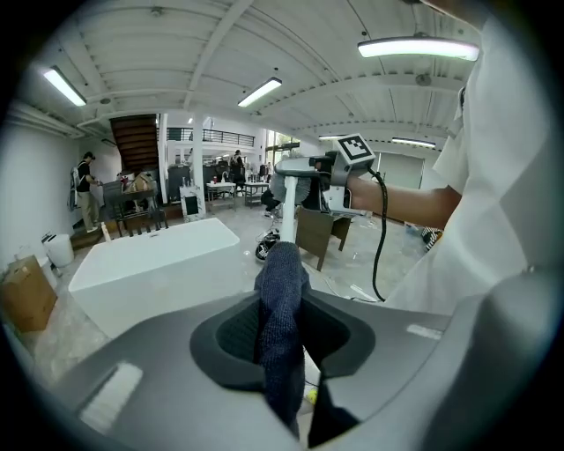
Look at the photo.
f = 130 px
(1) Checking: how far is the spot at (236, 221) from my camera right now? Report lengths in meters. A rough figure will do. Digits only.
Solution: 2.96
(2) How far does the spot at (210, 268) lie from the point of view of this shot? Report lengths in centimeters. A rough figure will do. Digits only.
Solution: 96
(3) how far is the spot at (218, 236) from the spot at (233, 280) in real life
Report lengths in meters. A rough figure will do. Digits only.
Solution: 0.44
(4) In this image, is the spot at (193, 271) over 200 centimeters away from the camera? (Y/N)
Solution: N.
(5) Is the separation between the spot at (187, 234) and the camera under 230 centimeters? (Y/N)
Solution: Y.
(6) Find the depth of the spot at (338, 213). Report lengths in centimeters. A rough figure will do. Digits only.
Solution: 24
